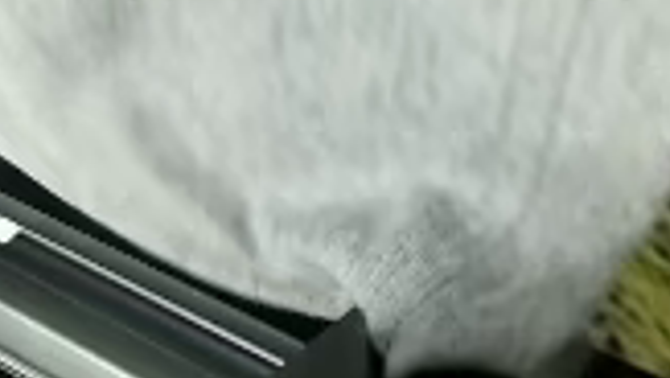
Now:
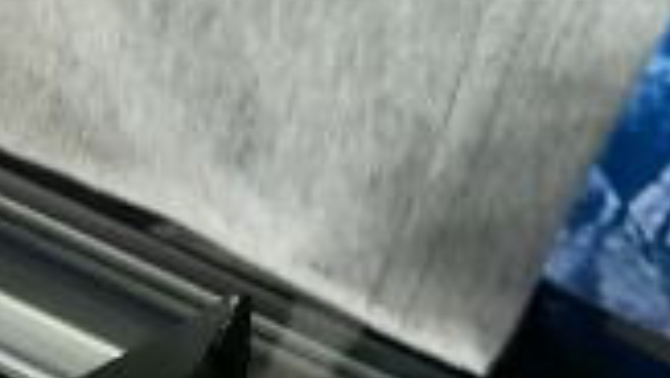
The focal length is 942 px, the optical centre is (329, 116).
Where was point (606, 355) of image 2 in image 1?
on the gripper
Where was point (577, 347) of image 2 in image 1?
on the gripper
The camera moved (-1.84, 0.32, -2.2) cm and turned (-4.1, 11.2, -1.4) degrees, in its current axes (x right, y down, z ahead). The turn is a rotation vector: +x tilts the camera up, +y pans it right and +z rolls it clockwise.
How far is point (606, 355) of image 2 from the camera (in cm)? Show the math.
Match in image 1: it moves with the camera, so can't triangulate
Depth by eye ~ 15.9 cm
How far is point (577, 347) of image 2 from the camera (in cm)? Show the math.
Match in image 1: it moves with the camera, so can't triangulate
Depth by eye ~ 16.8 cm
